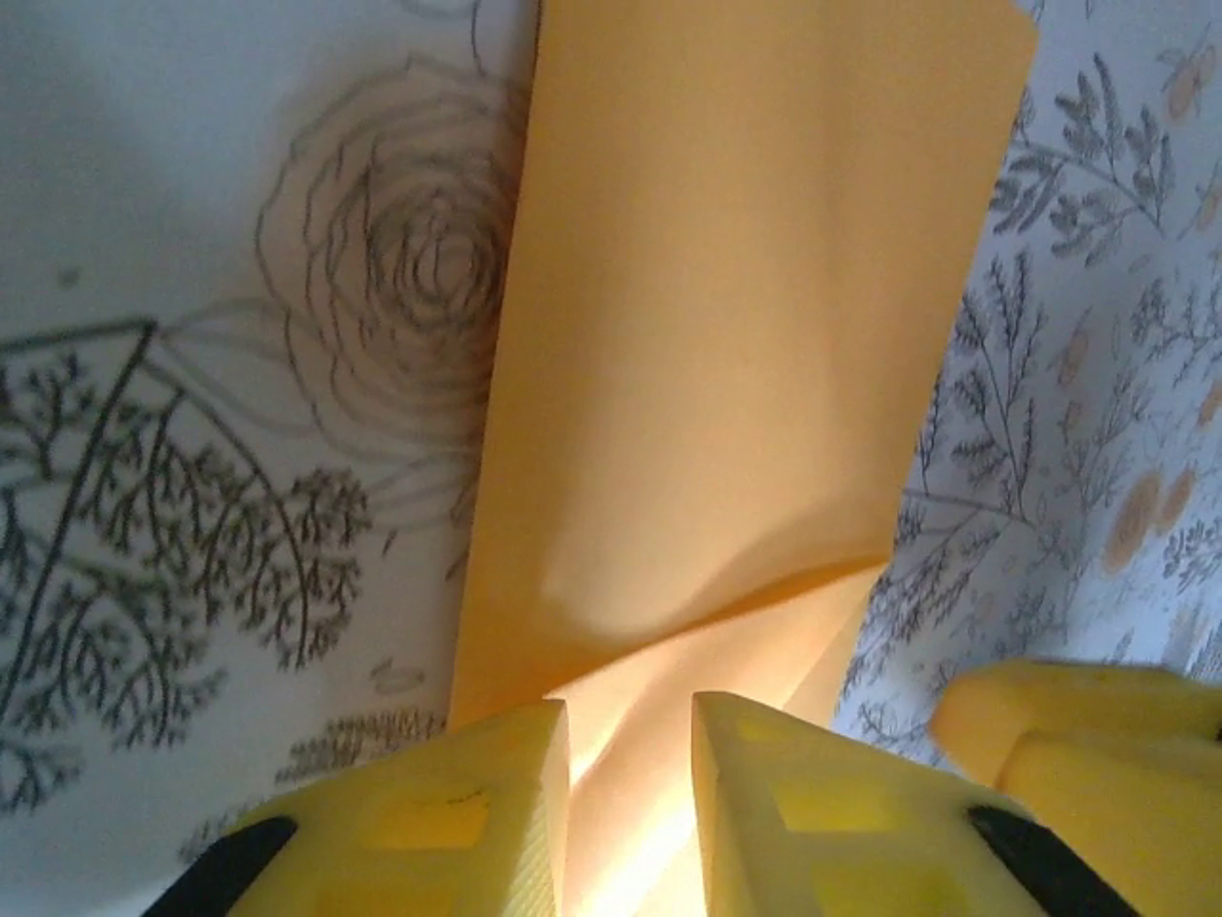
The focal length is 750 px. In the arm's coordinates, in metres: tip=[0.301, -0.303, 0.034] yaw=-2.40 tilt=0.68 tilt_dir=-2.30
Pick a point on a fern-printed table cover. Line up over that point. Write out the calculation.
Fern-printed table cover: pixel (256, 195)
Where the gripper would land: (572, 680)
Gap right in the picture ≈ -0.028 m
Gap up in the picture ≈ 0.065 m
Picture right, in the arm's axes = (cos(yaw), sin(yaw)) = (cos(-2.40), sin(-2.40)) = (-0.737, -0.675)
Picture up, in the arm's axes = (-sin(yaw), cos(yaw)) = (0.675, -0.737)
Move = gap right * picture right + gap up * picture up = -0.028 * (-0.737, -0.675) + 0.065 * (0.675, -0.737) = (0.065, -0.029) m
Goal = tip + move = (0.301, -0.303) + (0.065, -0.029) = (0.366, -0.332) m
Distance to move = sqrt(0.065^2 + (-0.029)^2) = 0.071 m
Lined up before moving (within 0.02 m)? 0.071 >= 0.02, so no
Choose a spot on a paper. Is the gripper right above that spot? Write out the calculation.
Paper: pixel (745, 239)
Where the gripper would land: (572, 680)
Gap right in the picture ≈ 0.030 m
Gap up in the picture ≈ 0.057 m
Picture right, in the arm's axes = (cos(yaw), sin(yaw)) = (cos(-2.40), sin(-2.40)) = (-0.737, -0.675)
Picture up, in the arm's axes = (-sin(yaw), cos(yaw)) = (0.675, -0.737)
Move = gap right * picture right + gap up * picture up = 0.030 * (-0.737, -0.675) + 0.057 * (0.675, -0.737) = (0.016, -0.062) m
Goal = tip + move = (0.301, -0.303) + (0.016, -0.062) = (0.317, -0.365) m
Distance to move = sqrt(0.016^2 + (-0.062)^2) = 0.064 m
Lined up (within 0.02 m)? 0.064 >= 0.02, so no
